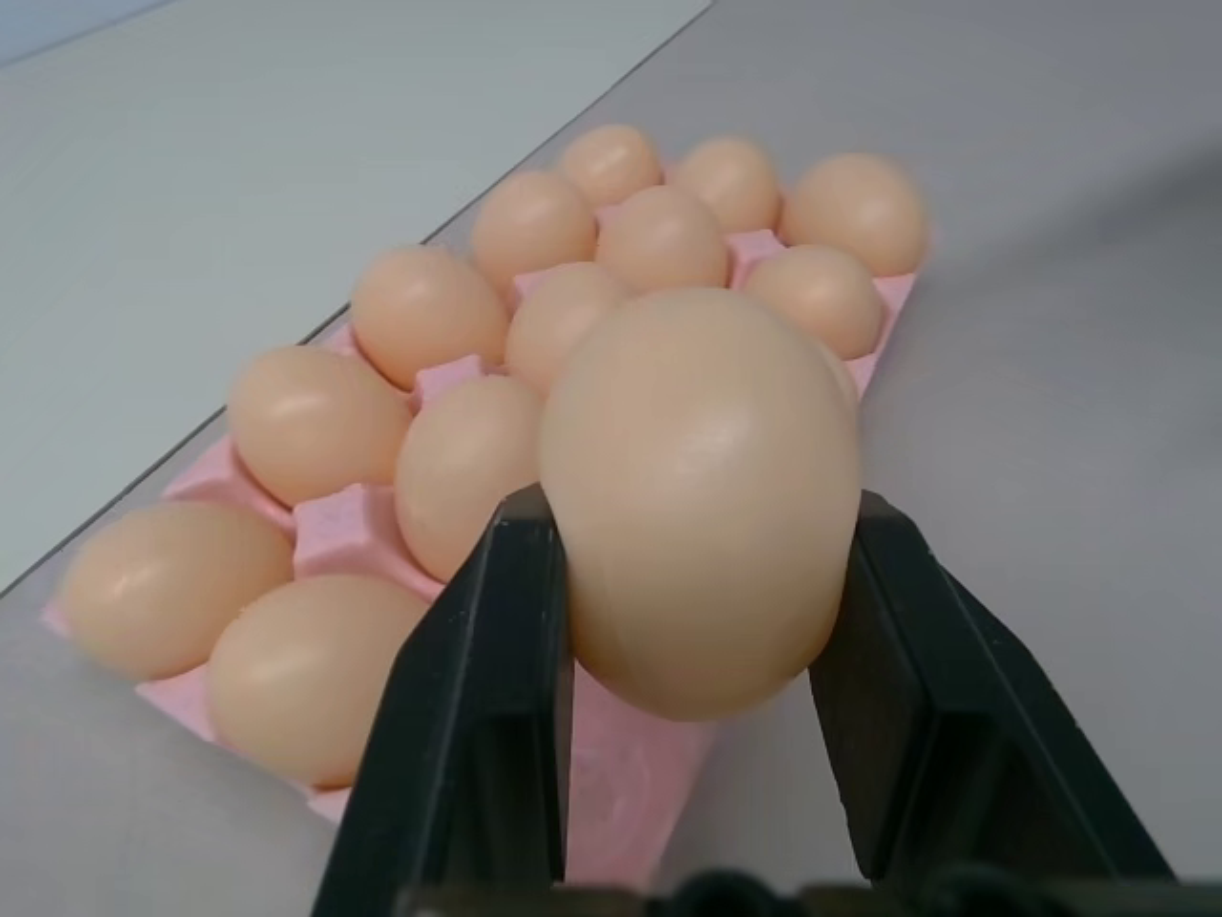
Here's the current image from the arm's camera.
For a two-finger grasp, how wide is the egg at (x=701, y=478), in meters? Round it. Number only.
0.03
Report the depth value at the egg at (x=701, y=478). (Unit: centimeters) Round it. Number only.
7
